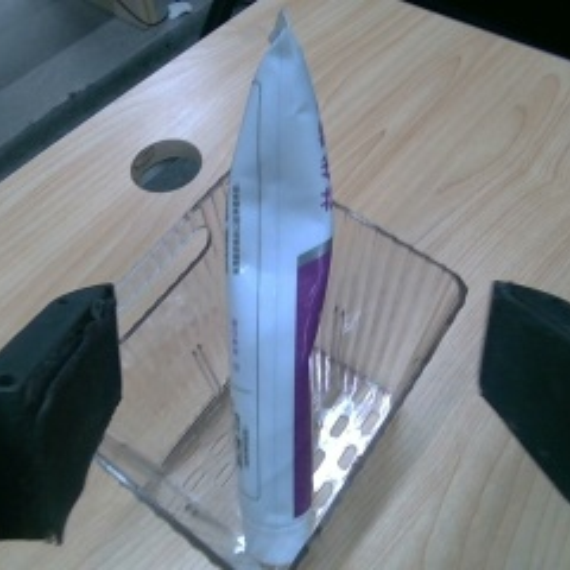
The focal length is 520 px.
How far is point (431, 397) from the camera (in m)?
0.25
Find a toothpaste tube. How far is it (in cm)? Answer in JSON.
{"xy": [279, 179], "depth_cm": 15.9}
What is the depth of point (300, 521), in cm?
19.3
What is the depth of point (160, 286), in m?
0.18
